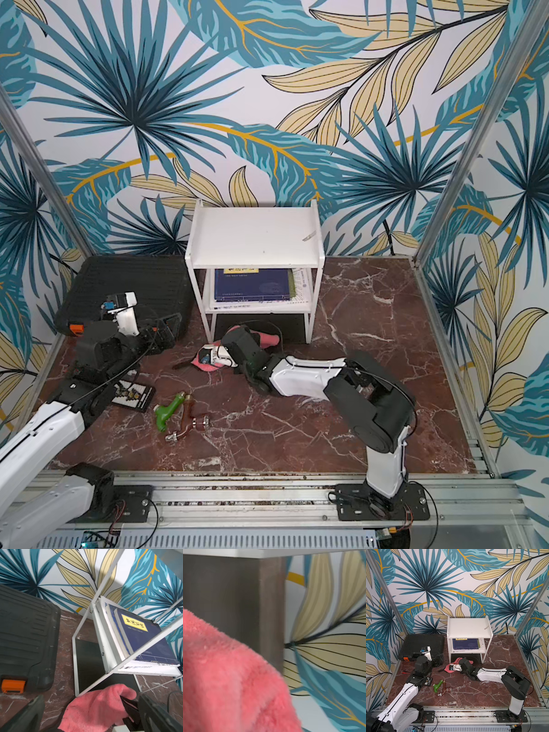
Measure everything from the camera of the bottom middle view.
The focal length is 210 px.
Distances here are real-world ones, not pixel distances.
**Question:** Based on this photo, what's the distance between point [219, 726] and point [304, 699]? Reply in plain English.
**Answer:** Best guess: 50.1 cm.

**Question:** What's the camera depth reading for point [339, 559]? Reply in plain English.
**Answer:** Roughly 44.8 cm from the viewpoint.

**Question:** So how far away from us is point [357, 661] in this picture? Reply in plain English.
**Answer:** 49.5 cm from the camera.

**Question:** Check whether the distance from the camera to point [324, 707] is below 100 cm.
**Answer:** Yes.

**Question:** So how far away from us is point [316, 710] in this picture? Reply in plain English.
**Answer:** Looks like 54.8 cm.

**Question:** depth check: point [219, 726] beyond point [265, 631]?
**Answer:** No.

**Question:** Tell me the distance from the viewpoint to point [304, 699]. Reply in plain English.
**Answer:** 55.0 cm, roughly.

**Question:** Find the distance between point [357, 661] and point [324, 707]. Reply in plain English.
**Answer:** Straight line: 12.2 cm.

